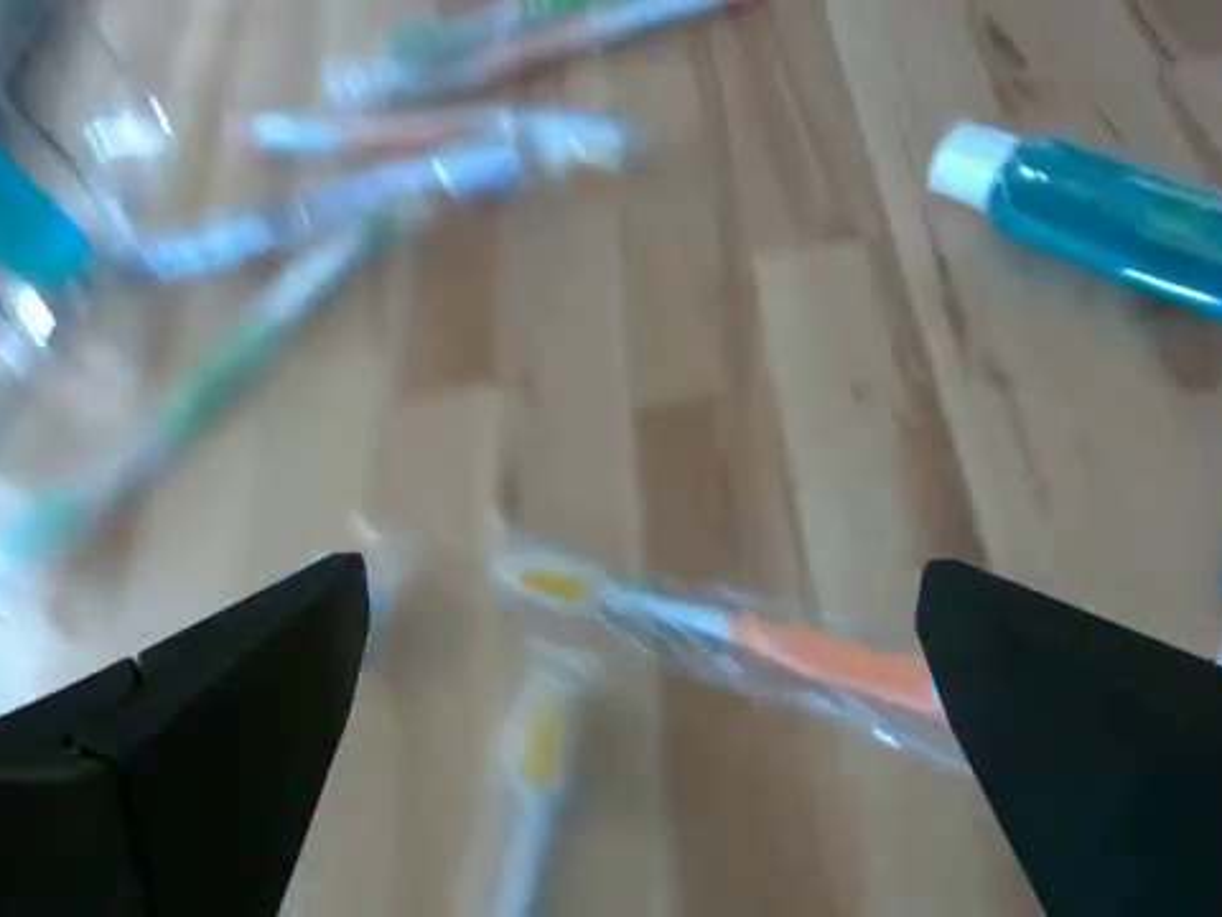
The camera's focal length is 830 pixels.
1. Would you mind estimating how wide the white cap at (x=976, y=149) is, in cm? Reply in plain English.
The true width of the white cap at (x=976, y=149) is 2.0 cm.
2. Need the closer of the toothbrush at (x=64, y=510) and the blue bottle at (x=1190, y=243) to the camera. Reply in plain English.
Of the toothbrush at (x=64, y=510) and the blue bottle at (x=1190, y=243), the shallower in depth is the blue bottle.
